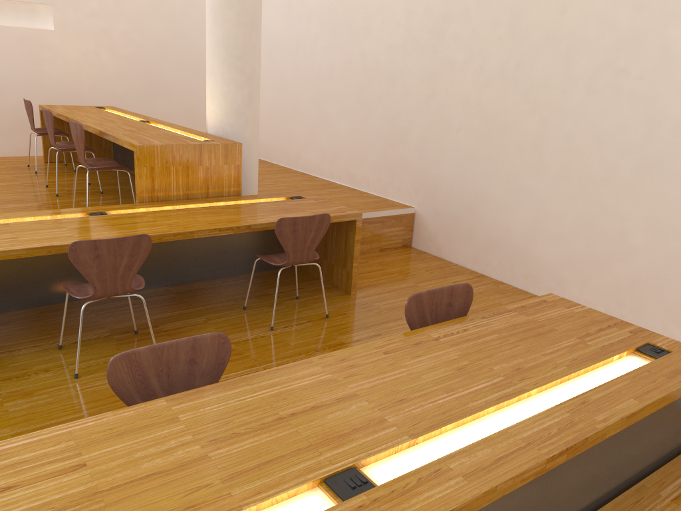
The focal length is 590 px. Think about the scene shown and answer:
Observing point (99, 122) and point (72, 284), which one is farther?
point (99, 122)

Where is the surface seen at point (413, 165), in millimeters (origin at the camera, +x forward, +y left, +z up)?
(5389, -665, 823)

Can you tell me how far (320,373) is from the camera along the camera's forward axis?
186cm

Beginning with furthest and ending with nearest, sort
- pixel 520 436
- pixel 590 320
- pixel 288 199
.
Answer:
pixel 288 199, pixel 590 320, pixel 520 436

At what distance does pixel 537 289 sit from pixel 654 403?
2681 mm

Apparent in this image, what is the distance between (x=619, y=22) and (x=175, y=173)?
3.04m

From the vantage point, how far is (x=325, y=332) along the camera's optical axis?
11.8 ft

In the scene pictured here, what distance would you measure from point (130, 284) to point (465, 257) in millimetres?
2954

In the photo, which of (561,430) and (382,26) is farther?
(382,26)

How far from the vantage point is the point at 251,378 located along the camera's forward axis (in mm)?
1805

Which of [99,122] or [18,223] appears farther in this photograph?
[99,122]

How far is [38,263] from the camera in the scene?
11.8ft

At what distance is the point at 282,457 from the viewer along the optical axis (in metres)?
1.45

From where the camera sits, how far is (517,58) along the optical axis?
14.3 feet

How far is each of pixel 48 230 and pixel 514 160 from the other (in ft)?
10.6

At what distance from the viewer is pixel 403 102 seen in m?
5.39

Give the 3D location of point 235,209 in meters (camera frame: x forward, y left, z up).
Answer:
(3.91, 0.70, 0.31)

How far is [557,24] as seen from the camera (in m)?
4.06

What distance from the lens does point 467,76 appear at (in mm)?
4757

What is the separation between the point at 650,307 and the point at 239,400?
3101 mm

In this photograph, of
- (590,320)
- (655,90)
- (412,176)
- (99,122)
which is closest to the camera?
(590,320)

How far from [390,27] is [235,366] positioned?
367 centimetres

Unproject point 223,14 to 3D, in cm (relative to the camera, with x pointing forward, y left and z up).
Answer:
(440, 88, 180)
